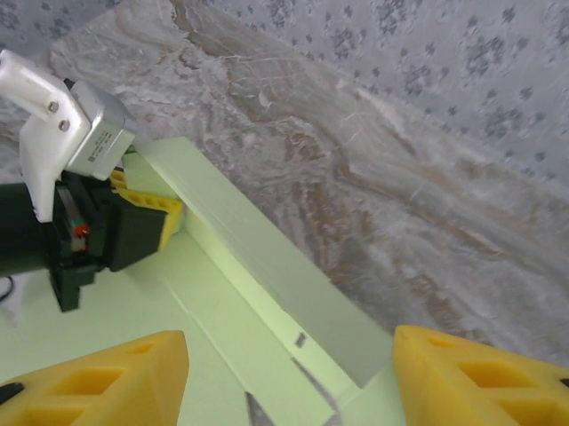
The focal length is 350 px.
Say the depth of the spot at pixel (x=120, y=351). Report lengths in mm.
78 mm
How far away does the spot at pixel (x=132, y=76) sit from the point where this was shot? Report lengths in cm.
49.9 cm
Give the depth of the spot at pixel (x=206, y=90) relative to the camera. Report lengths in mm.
487 mm
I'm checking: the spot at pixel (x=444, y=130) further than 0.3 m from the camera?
yes
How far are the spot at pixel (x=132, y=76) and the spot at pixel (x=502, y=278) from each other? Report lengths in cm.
54.2 cm
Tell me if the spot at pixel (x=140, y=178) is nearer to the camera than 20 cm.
no
